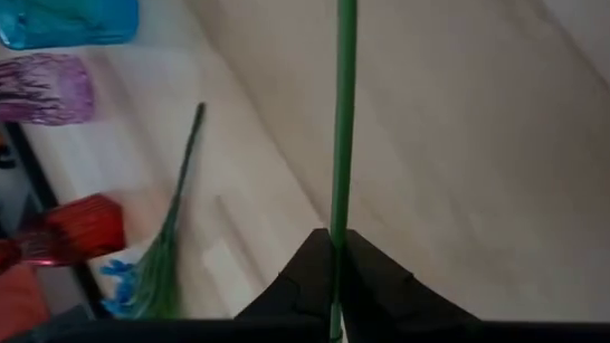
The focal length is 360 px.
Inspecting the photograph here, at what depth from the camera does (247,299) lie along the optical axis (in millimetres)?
271

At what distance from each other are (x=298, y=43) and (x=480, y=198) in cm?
11.8

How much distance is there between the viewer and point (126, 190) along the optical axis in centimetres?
35.5

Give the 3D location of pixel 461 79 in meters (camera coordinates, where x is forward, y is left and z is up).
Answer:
(0.147, -0.064, 0.037)

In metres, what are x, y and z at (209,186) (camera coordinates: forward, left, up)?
(0.269, 0.071, -0.011)

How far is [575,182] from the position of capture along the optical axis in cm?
13.0

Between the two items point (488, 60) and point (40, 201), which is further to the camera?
point (40, 201)

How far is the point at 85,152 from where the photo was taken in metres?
0.397

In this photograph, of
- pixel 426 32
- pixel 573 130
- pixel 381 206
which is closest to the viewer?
pixel 573 130

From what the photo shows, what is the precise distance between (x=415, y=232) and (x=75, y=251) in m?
0.341

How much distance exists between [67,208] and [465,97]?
382mm

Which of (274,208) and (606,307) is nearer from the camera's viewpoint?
(606,307)

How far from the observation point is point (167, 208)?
315mm

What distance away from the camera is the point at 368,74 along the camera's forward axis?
17.2 cm

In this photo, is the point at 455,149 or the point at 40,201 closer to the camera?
the point at 455,149

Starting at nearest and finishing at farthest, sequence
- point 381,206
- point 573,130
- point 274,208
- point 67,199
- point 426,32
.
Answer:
1. point 573,130
2. point 426,32
3. point 381,206
4. point 274,208
5. point 67,199

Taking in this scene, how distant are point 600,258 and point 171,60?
0.885ft

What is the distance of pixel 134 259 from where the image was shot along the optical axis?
0.380m

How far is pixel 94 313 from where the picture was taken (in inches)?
17.84

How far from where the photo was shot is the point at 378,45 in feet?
0.546

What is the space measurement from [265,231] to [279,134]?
0.068 meters

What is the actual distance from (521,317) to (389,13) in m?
0.144

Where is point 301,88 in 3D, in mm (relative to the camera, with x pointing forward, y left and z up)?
(198, 2, 45)
